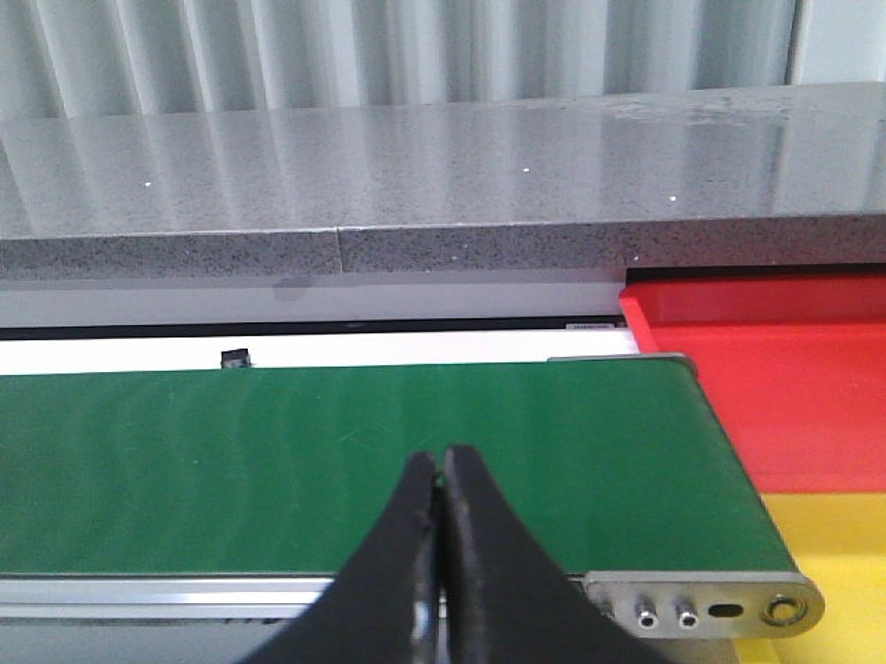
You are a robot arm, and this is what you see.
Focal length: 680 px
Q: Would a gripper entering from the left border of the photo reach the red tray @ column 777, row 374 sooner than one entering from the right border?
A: no
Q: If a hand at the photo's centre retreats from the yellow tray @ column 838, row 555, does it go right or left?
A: left
